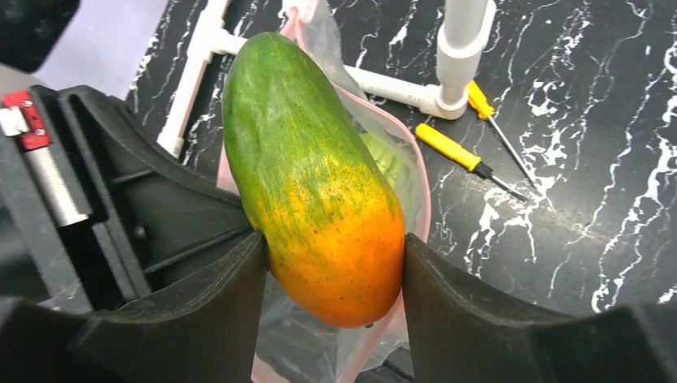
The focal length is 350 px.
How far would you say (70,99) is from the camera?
5.09 inches

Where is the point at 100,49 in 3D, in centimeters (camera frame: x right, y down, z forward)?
(-37.2, -22.3, 54.7)

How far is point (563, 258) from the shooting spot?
14.75 inches

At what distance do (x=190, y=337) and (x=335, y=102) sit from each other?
0.326 ft

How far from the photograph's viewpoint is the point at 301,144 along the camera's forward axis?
0.13 meters

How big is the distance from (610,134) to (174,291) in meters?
0.45

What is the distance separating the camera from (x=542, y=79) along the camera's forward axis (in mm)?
397

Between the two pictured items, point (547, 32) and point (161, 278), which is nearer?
point (161, 278)

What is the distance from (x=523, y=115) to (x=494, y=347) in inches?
15.84

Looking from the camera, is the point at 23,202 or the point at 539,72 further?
the point at 539,72

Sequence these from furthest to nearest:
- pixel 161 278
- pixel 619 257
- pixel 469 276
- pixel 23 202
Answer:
pixel 619 257, pixel 161 278, pixel 23 202, pixel 469 276

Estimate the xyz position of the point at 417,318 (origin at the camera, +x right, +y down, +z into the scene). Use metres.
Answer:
(0.026, 0.042, 0.116)

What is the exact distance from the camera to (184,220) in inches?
6.08

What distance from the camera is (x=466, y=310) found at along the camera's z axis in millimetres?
73

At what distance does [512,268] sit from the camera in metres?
0.39

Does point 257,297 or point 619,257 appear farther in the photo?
point 619,257

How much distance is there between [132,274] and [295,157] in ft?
0.27

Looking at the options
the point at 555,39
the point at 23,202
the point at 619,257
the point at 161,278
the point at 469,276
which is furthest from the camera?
the point at 555,39

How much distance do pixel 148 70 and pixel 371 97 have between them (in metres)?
0.37

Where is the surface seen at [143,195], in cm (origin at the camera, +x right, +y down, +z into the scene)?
(-8.3, 0.2, 14.9)

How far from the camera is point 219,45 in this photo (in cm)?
50.2

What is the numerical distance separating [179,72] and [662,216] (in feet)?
2.11

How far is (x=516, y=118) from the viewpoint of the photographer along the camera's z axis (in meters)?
0.40
